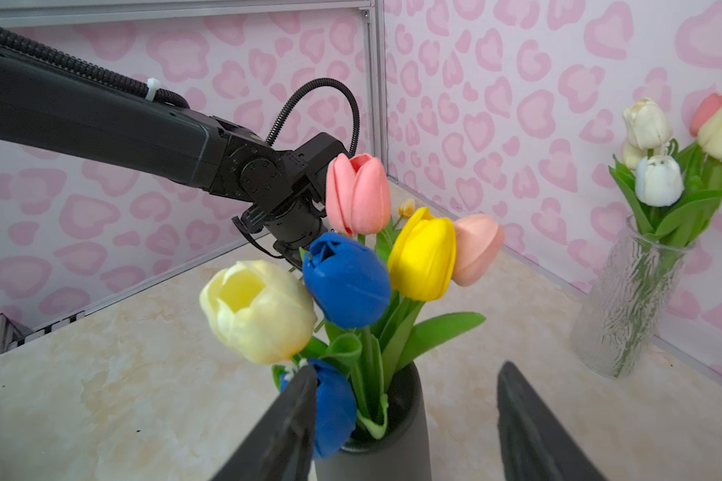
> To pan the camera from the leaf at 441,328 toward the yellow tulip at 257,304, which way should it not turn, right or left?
right
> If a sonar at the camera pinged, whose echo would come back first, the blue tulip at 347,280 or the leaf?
the blue tulip
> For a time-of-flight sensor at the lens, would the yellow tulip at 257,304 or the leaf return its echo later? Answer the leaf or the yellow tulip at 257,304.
the leaf
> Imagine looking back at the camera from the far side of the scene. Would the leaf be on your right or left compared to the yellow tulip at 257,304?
left
